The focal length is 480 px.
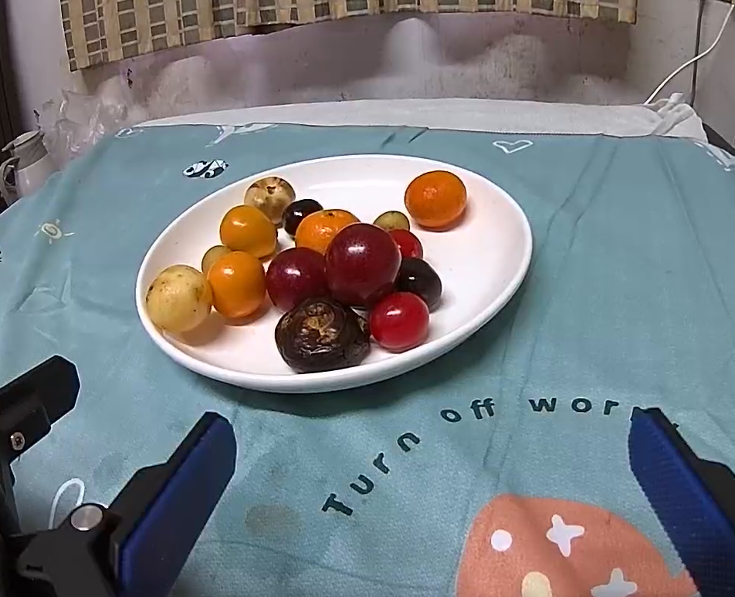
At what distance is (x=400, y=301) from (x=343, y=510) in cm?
10.7

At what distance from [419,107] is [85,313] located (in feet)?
1.525

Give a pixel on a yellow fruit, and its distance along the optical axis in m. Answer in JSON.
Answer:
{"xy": [177, 298], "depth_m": 0.239}

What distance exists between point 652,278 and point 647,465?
0.214m

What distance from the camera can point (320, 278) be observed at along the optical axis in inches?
10.33

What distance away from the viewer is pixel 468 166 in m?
0.417

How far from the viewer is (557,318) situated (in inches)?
10.09

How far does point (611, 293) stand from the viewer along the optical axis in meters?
0.261

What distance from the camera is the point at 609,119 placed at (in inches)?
19.65

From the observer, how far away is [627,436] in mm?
185

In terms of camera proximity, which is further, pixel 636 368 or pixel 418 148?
pixel 418 148

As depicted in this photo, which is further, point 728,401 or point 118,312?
point 118,312

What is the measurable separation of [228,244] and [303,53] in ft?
2.943

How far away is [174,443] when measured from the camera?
222 millimetres

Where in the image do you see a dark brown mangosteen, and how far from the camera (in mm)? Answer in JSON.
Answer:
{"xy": [320, 335], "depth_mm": 229}

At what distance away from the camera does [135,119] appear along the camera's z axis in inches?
47.93

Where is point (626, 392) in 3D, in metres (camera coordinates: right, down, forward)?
(0.125, 0.048, 0.205)

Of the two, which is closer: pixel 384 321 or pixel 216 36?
pixel 384 321

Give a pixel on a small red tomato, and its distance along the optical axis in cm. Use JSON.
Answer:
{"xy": [397, 321], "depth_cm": 23.6}

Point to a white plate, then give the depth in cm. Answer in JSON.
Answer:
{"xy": [496, 255], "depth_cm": 28.9}

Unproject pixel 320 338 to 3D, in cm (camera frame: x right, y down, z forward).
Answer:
(-2.3, 1.9, 22.9)
